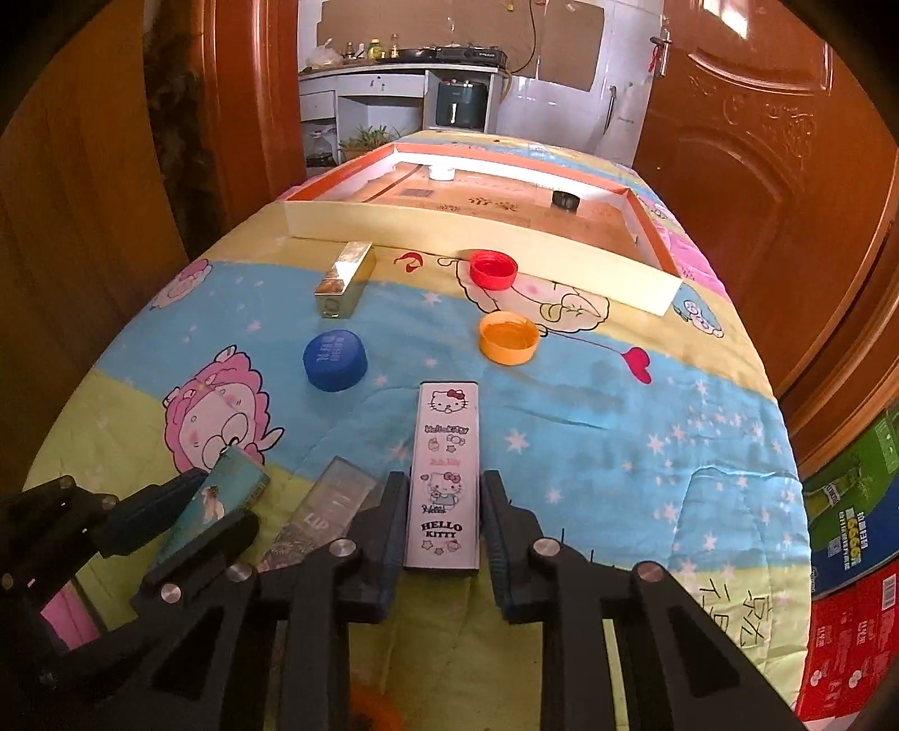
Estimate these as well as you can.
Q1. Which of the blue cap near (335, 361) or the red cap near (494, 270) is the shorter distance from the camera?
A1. The blue cap.

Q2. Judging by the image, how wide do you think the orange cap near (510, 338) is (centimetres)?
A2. ~3.0 centimetres.

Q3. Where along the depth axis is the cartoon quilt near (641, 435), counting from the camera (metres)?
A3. ~0.147 metres.

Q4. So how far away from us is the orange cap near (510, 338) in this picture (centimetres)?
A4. ~17.0 centimetres.

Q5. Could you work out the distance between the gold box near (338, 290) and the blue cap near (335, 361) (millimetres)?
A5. ~50 millimetres.

